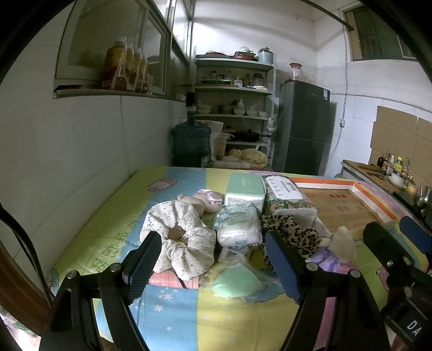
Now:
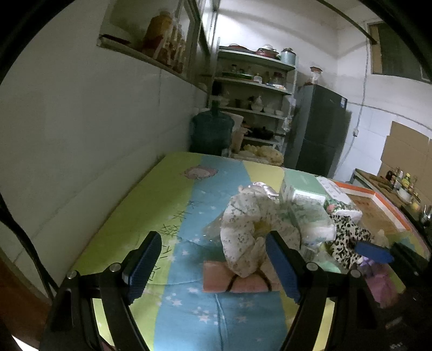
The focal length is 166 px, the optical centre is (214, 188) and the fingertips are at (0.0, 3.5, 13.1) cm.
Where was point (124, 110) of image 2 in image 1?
[86, 141]
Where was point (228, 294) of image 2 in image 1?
[151, 286]
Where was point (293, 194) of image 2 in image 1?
[226, 198]
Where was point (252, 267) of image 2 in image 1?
[162, 264]
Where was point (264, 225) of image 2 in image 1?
[179, 229]
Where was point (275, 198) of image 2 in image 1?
[217, 203]
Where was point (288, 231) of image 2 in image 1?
[197, 235]
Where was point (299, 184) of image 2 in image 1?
[235, 187]
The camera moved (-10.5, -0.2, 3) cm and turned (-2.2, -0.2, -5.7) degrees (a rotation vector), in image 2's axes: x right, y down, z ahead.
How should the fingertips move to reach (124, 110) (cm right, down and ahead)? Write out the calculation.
Same point in image 1: (86, 141)
Lens distortion: too large to triangulate
Depth by eye ≈ 23.4 cm
Right of the camera ≈ -15.8 cm
Down from the camera ≈ -13.6 cm
From the fingertips = (right, down, depth) - fingertips = (-15.8, -13.6, 23.4) - (0.0, 3.5, 13.1) = (-15.8, -17.1, 10.3) cm
Between the fingers? no
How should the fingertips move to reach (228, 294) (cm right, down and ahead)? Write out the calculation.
Same point in image 1: (151, 286)
Lens distortion: too large to triangulate
Depth by eye ≈ 14.9 cm
Right of the camera ≈ 1.5 cm
Down from the camera ≈ 11.2 cm
From the fingertips = (right, down, depth) - fingertips = (1.5, 11.2, 14.9) - (0.0, 3.5, 13.1) = (1.5, 7.7, 1.8) cm
Between the fingers? no
